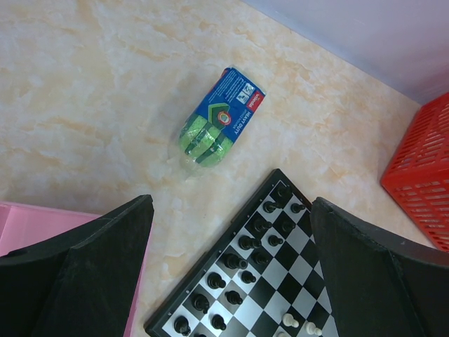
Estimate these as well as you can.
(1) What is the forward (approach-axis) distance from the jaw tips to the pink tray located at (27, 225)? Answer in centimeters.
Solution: ~6.0 cm.
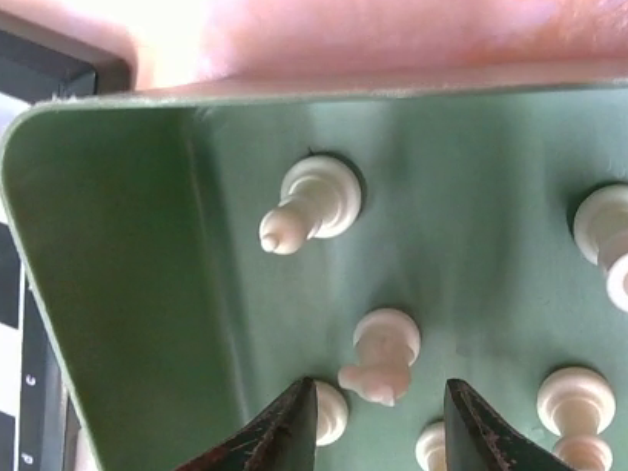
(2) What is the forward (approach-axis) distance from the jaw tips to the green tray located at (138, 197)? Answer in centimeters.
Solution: ~2.3 cm.
